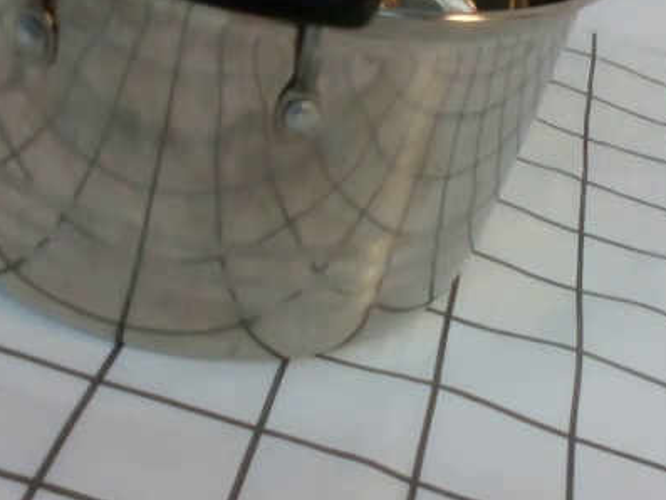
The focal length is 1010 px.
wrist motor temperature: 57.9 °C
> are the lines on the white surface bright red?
no, they're dark
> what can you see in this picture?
a shiny pot with a black handle sitting on a white surface with a dark grid.
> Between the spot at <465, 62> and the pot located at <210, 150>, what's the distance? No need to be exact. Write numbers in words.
three inches
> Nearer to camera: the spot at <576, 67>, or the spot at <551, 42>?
the spot at <551, 42>
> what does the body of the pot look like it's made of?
shiny metal, maybe stainless steel
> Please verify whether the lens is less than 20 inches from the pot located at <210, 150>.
yes
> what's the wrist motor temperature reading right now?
the wrist motor is reading 57.9 °c.
